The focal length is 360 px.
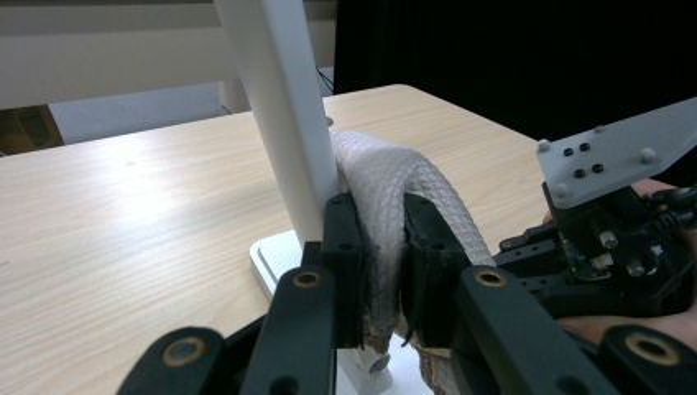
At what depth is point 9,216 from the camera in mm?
328

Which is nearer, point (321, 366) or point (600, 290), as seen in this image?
point (321, 366)

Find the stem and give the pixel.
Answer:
[281, 116]

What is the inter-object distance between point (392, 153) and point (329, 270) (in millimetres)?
46

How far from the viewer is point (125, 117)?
2047mm

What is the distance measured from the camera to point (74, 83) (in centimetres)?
134.6

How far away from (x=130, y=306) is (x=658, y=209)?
31.5cm

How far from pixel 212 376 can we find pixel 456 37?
1441mm

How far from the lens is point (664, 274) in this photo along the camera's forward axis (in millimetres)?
156

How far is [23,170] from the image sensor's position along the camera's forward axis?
1.281ft

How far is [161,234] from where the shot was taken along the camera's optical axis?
32.0 cm

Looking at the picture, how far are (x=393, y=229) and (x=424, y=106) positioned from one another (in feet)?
1.87

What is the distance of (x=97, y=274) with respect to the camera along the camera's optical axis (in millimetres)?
278

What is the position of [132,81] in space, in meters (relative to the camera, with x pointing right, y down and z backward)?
(-0.882, -0.478, -1.445)

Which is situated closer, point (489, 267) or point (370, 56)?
point (489, 267)

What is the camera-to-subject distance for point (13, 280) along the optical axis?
0.27 meters

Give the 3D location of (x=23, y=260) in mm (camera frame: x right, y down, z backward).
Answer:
(-261, 50, -285)

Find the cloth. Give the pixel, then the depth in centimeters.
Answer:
(387, 216), 9.0 centimeters

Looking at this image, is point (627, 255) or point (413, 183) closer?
point (413, 183)
